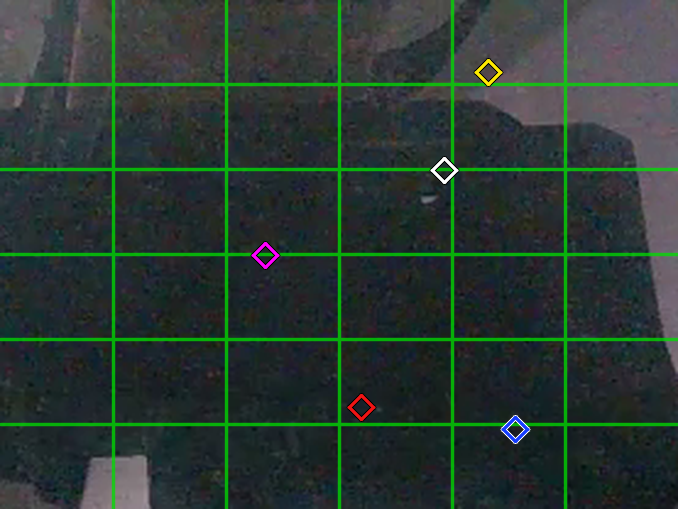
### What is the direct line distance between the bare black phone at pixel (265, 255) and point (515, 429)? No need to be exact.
0.03 meters

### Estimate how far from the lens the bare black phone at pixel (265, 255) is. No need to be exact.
0.08 meters

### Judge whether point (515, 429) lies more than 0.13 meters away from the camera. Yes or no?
No

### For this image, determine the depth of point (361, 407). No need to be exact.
0.09 meters

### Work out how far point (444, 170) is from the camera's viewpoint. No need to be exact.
0.08 meters

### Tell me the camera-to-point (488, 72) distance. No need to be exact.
0.08 meters

